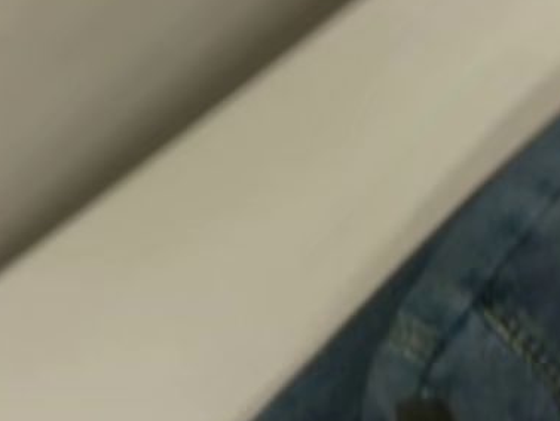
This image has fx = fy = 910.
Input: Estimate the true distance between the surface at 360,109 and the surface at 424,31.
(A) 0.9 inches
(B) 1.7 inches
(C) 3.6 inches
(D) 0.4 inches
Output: B
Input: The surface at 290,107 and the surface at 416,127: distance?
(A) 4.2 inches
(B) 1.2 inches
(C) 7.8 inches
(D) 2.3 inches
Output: D
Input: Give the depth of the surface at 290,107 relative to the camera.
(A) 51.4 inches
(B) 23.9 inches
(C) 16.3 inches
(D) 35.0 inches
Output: C
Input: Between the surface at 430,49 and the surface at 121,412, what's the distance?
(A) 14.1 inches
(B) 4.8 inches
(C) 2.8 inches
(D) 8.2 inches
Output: D
